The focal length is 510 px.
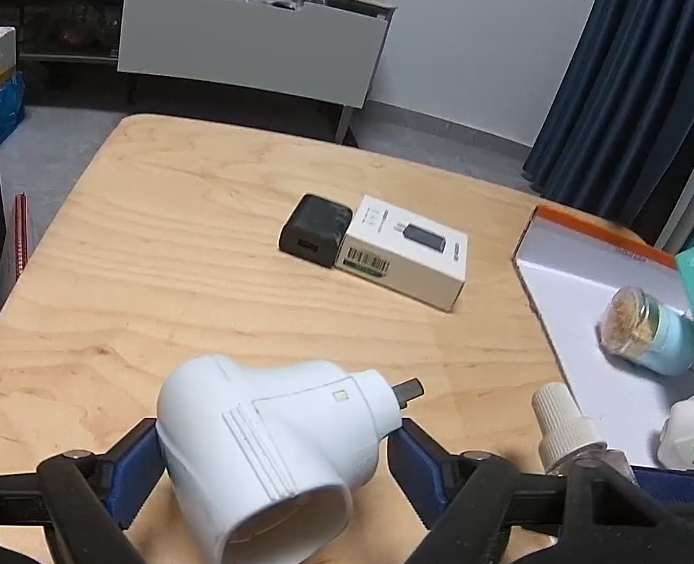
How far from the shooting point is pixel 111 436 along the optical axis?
174mm

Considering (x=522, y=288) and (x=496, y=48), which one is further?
(x=496, y=48)

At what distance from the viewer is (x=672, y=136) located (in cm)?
106.5

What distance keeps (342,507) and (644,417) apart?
0.253 meters

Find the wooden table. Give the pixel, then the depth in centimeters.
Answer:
[178, 271], 26.2 centimeters

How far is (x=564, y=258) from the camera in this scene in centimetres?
37.8

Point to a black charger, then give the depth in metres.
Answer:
(315, 234), 0.292 metres

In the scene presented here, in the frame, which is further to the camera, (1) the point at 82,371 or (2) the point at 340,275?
(2) the point at 340,275

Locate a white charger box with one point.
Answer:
(408, 250)

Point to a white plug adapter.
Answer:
(267, 435)

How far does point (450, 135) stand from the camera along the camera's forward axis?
1749mm

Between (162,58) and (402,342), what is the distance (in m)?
1.015

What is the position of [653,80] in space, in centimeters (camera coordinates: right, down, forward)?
(85.3, -55.3, 113.8)

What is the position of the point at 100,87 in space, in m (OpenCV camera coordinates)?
(-0.723, -0.605, 1.341)

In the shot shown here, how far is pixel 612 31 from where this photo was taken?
50.46 inches

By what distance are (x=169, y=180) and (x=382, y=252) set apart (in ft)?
0.510

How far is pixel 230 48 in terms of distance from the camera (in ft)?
3.400

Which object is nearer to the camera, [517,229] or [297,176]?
[297,176]

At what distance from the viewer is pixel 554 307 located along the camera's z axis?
0.343 meters

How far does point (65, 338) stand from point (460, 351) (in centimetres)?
20.3

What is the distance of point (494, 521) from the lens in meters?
0.076
